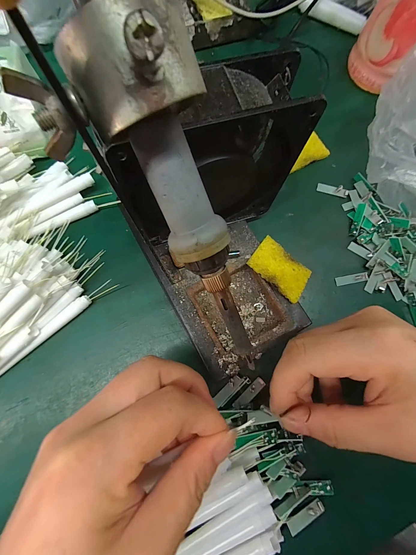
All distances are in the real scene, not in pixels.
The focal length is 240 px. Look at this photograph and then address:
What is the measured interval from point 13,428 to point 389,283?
356 mm

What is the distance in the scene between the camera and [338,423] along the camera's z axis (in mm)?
126

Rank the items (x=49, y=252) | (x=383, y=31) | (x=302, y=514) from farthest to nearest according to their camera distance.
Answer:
(x=383, y=31)
(x=49, y=252)
(x=302, y=514)

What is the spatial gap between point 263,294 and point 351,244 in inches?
4.25

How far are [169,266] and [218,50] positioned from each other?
29.2 centimetres

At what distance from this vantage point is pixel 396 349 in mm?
113

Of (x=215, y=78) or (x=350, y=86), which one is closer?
(x=215, y=78)

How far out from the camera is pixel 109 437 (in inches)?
3.64

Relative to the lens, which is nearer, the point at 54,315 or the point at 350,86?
the point at 54,315

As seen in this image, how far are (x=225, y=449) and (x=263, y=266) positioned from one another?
0.459 feet

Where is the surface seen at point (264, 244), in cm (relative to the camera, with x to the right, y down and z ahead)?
(5.3, -3.2, 22.6)

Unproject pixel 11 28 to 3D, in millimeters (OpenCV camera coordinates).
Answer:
(-214, -271, 262)

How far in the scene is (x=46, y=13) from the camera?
269 mm

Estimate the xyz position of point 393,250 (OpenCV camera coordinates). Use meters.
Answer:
(0.180, -0.026, 0.232)

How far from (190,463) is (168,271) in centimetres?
14.3

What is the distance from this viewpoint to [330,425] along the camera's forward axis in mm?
127

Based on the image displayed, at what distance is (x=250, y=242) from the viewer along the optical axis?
23.0cm

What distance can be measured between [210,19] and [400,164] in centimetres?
27.1

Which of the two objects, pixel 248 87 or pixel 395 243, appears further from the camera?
pixel 395 243

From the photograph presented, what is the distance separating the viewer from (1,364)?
0.19 meters

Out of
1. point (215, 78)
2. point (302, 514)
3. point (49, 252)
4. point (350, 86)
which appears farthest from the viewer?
point (350, 86)

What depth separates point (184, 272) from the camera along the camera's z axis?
0.22 metres

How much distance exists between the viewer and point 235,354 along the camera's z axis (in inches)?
7.98
